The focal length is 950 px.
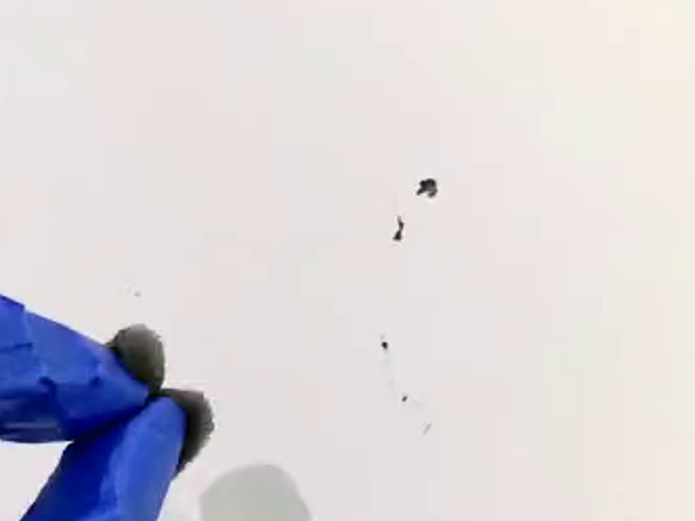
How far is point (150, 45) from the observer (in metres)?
0.22

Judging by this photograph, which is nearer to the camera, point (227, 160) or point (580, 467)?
point (580, 467)

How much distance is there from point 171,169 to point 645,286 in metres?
0.10

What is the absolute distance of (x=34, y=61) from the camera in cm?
24.6

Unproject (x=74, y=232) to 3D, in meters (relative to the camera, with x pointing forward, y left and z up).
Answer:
(0.208, 0.061, 0.007)

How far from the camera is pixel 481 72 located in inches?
6.59

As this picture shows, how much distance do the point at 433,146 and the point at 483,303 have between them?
0.03 metres

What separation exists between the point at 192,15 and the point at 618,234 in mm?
118

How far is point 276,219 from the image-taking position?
0.585 ft

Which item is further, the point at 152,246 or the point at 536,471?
the point at 152,246

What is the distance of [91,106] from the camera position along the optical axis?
0.22 m

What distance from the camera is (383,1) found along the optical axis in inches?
7.36

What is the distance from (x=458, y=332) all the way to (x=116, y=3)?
0.453 feet

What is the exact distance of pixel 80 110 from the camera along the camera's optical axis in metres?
0.23

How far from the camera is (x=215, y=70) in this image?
0.675 feet

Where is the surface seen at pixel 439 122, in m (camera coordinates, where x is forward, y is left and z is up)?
(0.167, -0.016, 0.024)

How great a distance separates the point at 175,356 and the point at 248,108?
2.12 inches

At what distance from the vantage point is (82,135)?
22.2 cm

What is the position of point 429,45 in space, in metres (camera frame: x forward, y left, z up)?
(0.176, -0.014, 0.039)

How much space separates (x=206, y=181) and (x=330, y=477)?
7.1 cm

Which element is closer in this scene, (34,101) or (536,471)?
(536,471)
